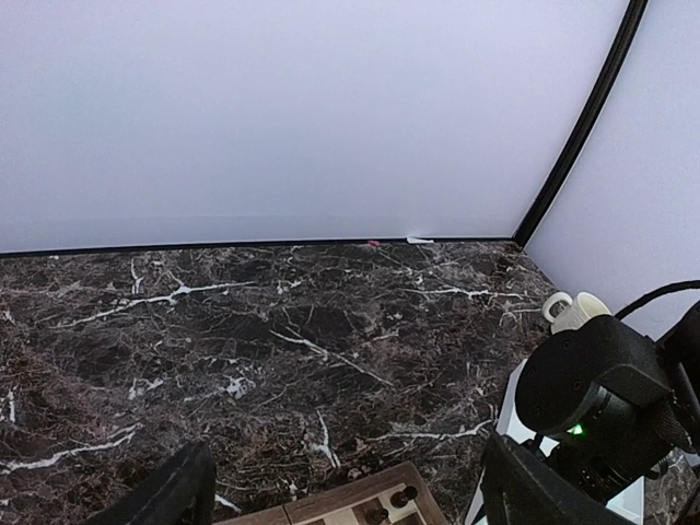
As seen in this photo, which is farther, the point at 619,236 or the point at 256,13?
the point at 619,236

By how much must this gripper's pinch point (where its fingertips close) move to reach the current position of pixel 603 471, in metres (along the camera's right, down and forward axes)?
(0.162, 0.076, 0.077)

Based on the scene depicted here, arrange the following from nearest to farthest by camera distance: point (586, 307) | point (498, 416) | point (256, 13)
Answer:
point (256, 13) → point (498, 416) → point (586, 307)

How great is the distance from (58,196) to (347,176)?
0.456 meters

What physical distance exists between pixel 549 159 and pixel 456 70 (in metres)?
0.386

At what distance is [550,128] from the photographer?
701mm

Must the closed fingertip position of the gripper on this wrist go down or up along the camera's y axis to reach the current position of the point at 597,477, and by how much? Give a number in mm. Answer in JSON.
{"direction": "down", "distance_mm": 79}

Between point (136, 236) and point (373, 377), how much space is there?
0.411 metres

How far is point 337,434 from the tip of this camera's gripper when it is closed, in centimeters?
31.9

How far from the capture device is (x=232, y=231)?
59.6 centimetres

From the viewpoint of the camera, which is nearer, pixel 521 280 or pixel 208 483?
pixel 208 483

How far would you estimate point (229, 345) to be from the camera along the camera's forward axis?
435 mm

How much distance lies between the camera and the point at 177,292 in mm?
472

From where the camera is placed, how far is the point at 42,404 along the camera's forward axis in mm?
295

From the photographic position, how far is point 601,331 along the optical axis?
0.497 ft

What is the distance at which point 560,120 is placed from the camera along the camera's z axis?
0.694 meters

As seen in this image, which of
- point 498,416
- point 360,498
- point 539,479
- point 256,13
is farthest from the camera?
point 498,416

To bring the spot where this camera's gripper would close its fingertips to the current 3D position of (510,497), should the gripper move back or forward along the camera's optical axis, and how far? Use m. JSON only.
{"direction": "back", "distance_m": 0.027}

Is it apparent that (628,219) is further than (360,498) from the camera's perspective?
Yes

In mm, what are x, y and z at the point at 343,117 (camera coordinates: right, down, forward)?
(5, -218, 531)

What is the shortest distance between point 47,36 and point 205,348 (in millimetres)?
433

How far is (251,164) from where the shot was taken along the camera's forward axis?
1.735 ft

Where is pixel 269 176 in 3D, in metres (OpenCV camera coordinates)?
(-0.107, -0.132, 0.554)

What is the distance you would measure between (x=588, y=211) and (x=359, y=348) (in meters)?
0.653

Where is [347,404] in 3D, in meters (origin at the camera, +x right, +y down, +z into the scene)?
(0.008, 0.163, 0.417)

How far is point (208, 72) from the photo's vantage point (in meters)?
0.414

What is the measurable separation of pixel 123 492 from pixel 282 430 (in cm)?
18.1
